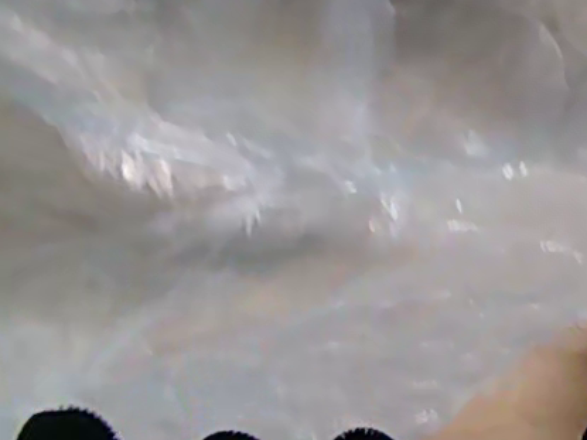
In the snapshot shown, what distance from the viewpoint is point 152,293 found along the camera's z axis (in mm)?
234

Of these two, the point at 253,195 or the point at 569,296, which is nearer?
the point at 253,195

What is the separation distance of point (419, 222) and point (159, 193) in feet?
0.234

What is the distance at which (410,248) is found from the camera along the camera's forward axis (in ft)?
0.757

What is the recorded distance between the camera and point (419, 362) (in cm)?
30.7

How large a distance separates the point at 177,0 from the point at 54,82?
0.102ft

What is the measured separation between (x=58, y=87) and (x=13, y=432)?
0.180m

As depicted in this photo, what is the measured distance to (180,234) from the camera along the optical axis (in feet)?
0.686

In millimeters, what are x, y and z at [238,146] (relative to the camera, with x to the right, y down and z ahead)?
(-11, -16, 184)

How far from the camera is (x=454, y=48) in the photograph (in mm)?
164

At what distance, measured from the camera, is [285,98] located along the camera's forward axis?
0.564 ft

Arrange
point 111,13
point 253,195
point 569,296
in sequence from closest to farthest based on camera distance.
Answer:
point 111,13, point 253,195, point 569,296

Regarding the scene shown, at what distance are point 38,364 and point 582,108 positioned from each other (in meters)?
0.181

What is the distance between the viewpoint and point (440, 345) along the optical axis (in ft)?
0.962

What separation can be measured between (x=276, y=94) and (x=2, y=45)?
5.1 cm

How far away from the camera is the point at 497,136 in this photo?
0.191 meters

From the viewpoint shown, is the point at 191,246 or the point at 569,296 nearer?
the point at 191,246

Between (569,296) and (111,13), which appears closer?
(111,13)

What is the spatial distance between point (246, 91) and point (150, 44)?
2.2 cm

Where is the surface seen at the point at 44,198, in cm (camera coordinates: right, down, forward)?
(-5.4, -0.4, 19.2)

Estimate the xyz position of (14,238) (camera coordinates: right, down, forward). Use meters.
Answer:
(-0.064, 0.005, 0.203)

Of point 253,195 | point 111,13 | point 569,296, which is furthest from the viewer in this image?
point 569,296

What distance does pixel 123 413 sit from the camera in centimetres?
30.2
